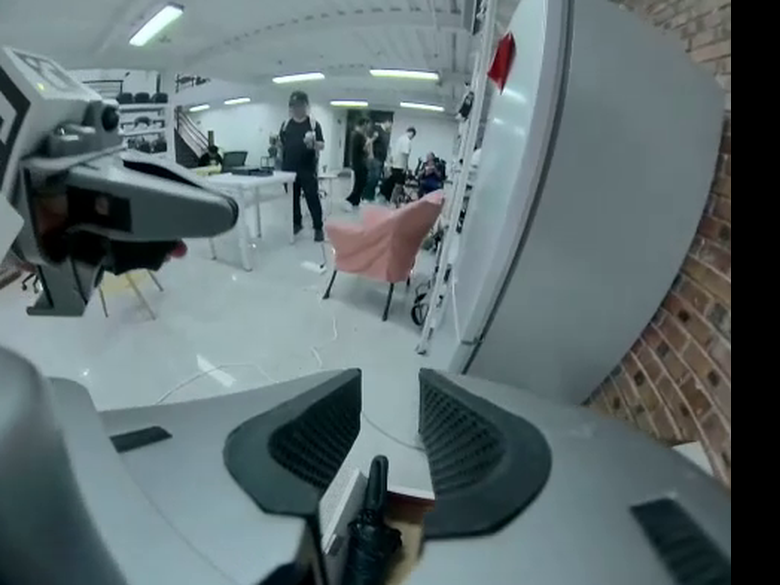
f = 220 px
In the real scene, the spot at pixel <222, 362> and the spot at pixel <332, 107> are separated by 509.6 centimetres, point to point.
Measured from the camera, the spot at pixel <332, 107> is 384.2 centimetres away.
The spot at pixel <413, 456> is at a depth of 88.7 centimetres.
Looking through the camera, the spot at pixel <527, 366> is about 52.2 centimetres away.
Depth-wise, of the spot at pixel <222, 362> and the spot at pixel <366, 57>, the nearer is the spot at pixel <222, 362>.
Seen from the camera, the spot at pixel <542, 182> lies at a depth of 29.5 centimetres.
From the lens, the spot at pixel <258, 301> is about 159.2 centimetres away.
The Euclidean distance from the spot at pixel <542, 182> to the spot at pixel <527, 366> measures 48.5 centimetres.
